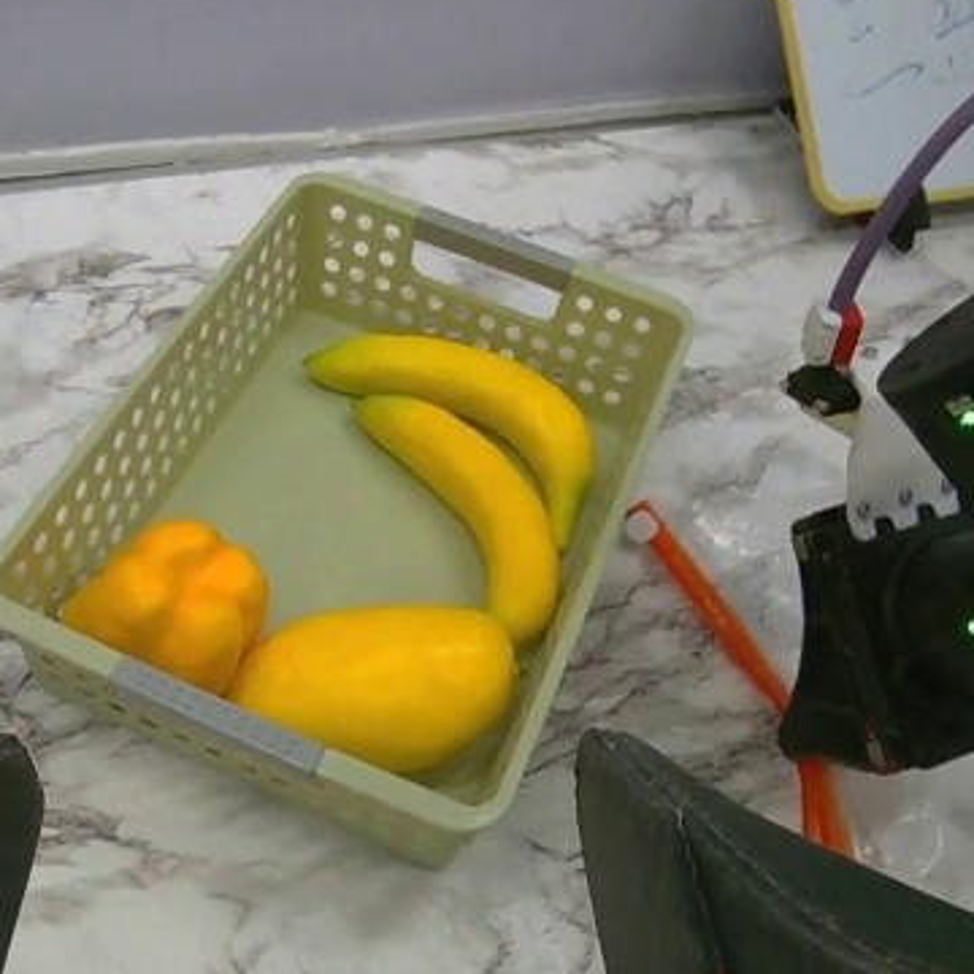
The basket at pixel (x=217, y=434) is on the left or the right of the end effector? left
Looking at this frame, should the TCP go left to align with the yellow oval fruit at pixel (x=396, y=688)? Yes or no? No
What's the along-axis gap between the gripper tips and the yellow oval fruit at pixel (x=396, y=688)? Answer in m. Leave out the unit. 0.159
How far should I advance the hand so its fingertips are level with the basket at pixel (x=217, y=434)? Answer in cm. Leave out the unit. 33.3
